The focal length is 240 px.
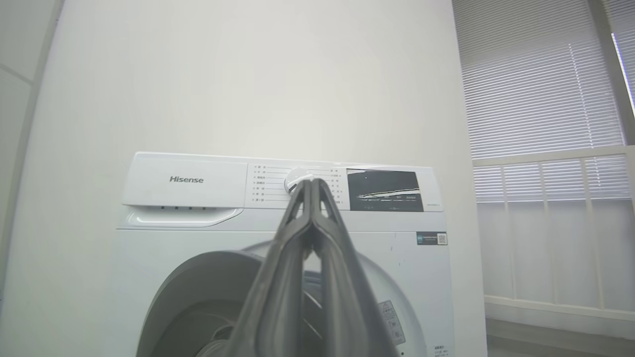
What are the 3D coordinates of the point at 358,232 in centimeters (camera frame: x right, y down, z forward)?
(8.3, 11.4, 45.8)

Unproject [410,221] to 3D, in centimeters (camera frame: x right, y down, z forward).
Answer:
(19.0, 9.9, 48.1)

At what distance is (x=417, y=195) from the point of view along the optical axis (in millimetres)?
498

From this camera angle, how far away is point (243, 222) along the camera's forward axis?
0.42 meters

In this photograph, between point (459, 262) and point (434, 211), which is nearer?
point (434, 211)

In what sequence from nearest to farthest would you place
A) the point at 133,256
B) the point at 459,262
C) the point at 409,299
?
the point at 133,256 < the point at 409,299 < the point at 459,262

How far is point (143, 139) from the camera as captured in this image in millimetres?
917

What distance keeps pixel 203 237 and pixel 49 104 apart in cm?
100.8

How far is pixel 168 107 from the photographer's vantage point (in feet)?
3.13

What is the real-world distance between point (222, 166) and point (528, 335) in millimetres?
1961

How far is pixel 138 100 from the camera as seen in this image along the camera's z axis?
0.94 meters

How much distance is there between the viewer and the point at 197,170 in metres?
0.43

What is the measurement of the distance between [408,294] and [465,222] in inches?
37.44

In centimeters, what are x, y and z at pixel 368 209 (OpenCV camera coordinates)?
(10.5, 7.3, 47.2)

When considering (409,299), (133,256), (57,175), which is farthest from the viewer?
(57,175)

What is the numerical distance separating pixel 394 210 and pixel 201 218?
358 millimetres

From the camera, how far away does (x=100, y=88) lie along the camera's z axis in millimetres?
925

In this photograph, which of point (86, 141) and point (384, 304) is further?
point (86, 141)

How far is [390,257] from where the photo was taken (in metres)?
0.46

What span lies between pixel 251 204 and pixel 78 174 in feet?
2.84

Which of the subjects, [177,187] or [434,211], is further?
[434,211]

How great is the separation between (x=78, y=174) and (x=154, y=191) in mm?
746

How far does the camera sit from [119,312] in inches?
14.25
